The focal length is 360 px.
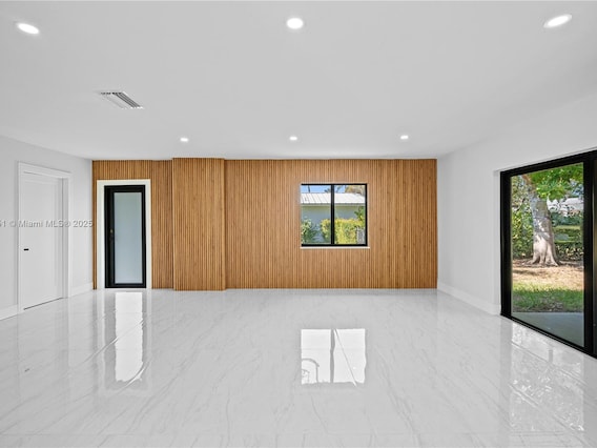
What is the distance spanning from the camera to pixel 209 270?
6.83 m

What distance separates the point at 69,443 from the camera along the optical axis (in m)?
2.19

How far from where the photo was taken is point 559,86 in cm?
330

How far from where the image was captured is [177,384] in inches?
117

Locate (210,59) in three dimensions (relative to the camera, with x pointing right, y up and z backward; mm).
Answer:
(-659, 1234, -2727)

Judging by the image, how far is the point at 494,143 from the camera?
510 cm

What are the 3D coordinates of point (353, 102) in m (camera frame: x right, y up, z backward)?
(0.56, 1.24, -3.74)

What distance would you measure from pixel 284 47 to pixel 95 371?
124 inches

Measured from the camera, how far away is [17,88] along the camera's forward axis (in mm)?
3271

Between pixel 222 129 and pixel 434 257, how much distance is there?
15.5 feet

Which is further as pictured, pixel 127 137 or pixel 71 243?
pixel 71 243

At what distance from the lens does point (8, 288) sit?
5100 millimetres

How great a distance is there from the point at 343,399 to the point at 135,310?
3.90 m

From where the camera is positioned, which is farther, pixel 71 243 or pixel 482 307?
pixel 71 243

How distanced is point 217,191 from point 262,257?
1509 mm

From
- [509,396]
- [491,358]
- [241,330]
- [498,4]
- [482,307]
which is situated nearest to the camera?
[498,4]

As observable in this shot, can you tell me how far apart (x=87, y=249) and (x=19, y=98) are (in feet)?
13.3

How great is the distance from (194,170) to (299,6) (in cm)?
510

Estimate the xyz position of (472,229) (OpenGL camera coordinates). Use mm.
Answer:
(2730, -91, -5760)

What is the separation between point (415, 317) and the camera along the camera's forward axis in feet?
16.5

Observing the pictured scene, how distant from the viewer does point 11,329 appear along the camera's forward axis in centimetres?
448

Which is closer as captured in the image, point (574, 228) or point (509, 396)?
point (509, 396)

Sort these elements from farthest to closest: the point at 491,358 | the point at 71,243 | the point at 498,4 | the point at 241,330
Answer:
the point at 71,243, the point at 241,330, the point at 491,358, the point at 498,4
